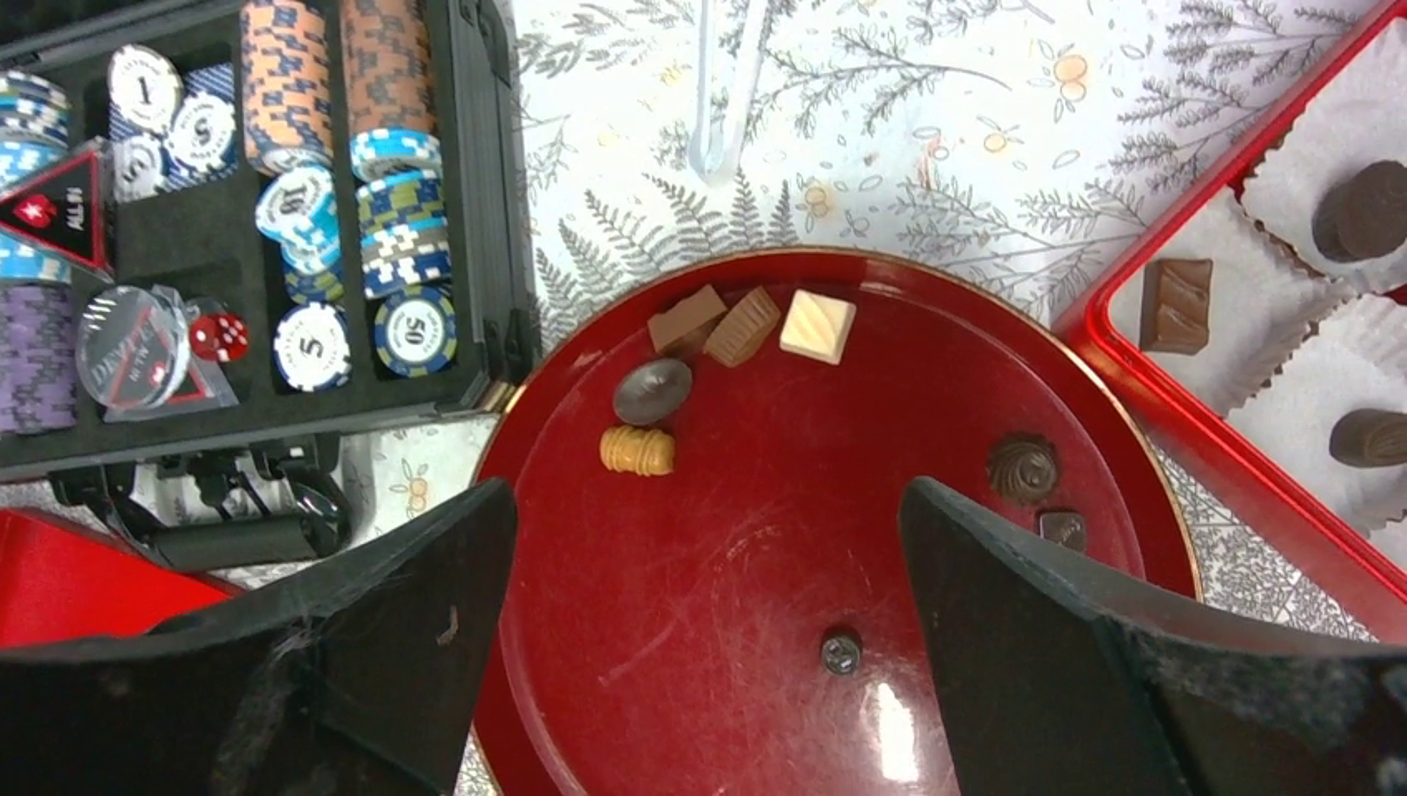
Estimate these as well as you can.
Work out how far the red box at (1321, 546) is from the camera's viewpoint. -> The distance between the lens and the red box at (1321, 546) is 9.2 in.
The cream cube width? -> Width-wise, the cream cube comes in at 1.0 in.
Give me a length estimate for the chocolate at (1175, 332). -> In real life, the chocolate at (1175, 332) is about 1.4 in long.
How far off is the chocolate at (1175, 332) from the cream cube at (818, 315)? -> The direct distance between the cream cube at (818, 315) and the chocolate at (1175, 332) works out to 5.3 in.
